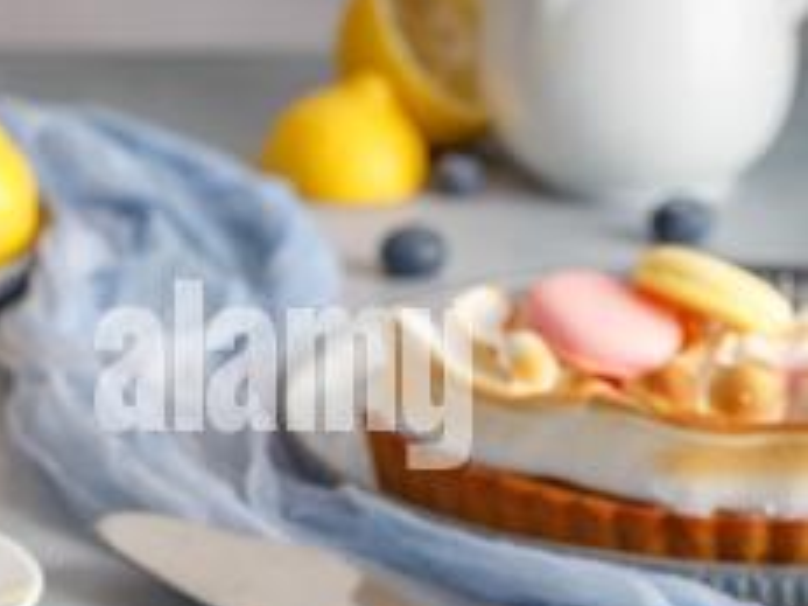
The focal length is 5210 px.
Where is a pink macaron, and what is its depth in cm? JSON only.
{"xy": [603, 324], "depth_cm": 148.9}
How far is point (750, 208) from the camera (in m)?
1.861
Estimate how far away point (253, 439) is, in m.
1.523
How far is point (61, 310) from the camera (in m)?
1.634
